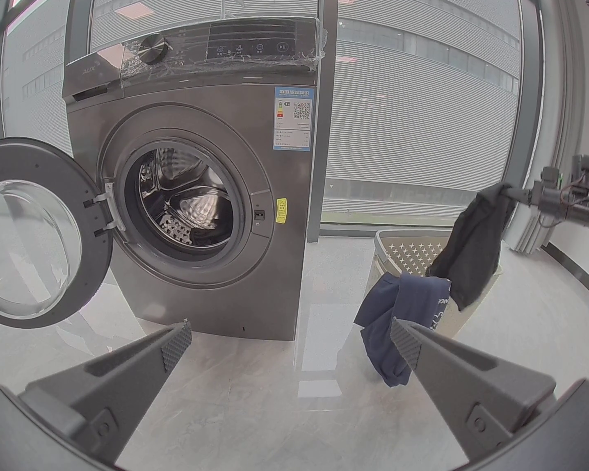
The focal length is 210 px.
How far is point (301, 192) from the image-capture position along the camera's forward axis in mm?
404

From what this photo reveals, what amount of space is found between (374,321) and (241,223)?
1.359 feet

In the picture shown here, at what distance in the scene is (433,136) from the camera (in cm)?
105.3

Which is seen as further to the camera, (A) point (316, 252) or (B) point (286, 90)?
(A) point (316, 252)

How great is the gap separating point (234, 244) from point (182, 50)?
402mm

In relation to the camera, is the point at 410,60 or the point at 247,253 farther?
the point at 410,60

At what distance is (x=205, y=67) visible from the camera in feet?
0.899

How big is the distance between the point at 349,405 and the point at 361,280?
1.819 ft

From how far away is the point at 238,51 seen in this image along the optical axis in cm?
26.4

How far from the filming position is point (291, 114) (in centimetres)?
32.7

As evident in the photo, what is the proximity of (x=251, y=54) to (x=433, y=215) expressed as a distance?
1505mm

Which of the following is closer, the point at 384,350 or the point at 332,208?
the point at 384,350

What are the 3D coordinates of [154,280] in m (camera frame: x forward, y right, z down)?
(0.537, -0.398, 0.134)

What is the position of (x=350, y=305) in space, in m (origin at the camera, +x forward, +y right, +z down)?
(0.831, 0.223, 0.284)

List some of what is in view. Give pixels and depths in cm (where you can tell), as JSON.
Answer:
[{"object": "grey washing machine", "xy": [204, 190], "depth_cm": 68.1}, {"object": "dark navy shirt", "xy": [401, 313]}]

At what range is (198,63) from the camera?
0.269 m

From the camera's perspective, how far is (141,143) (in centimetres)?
35.2

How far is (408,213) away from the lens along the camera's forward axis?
1323 millimetres
